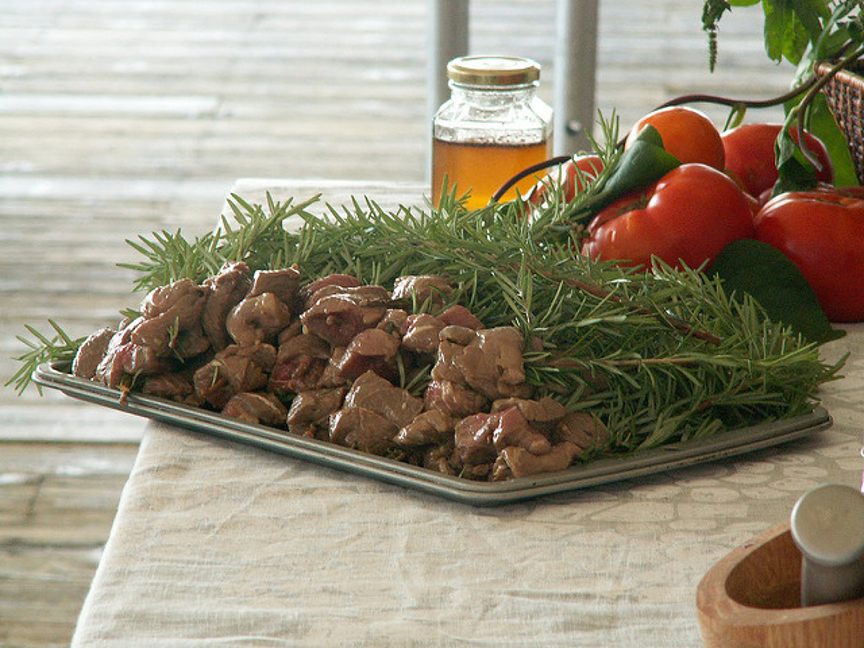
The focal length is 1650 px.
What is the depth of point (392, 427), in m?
0.794
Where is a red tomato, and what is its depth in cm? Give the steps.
Position in the image: (672, 220)
Edge pixels: (585, 242), (747, 201)
Size in the image = √((747 - 585)² + (242 - 201)²) = 167 px
Physical size ≈ 10.0 cm
Depth = focal length × physical size / size in the image = 1650 × 10.0 / 167 = 98.8 cm
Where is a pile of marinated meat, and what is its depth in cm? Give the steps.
Position in the image: (344, 369)
Edge pixels: (89, 336), (608, 434)
Size in the image = √((608 - 89)² + (434 - 336)²) = 528 px
Physical size ≈ 26.2 cm
Depth = focal length × physical size / size in the image = 1650 × 26.2 / 528 = 81.9 cm
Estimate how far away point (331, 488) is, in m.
0.792
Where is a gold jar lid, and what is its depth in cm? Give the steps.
Position in the image: (493, 70)
Edge pixels: (447, 70), (539, 72)
Size in the image = √((539 - 447)² + (72 - 70)²) = 92 px
Physical size ≈ 6.3 cm
Depth = focal length × physical size / size in the image = 1650 × 6.3 / 92 = 113.0 cm
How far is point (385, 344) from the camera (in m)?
0.813
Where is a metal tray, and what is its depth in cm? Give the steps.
Position in the image: (428, 477)
Edge pixels: (34, 380), (822, 428)
Size in the image = √((822 - 34)² + (428 - 380)²) = 789 px
Physical size ≈ 38.1 cm
Depth = focal length × physical size / size in the image = 1650 × 38.1 / 789 = 79.7 cm
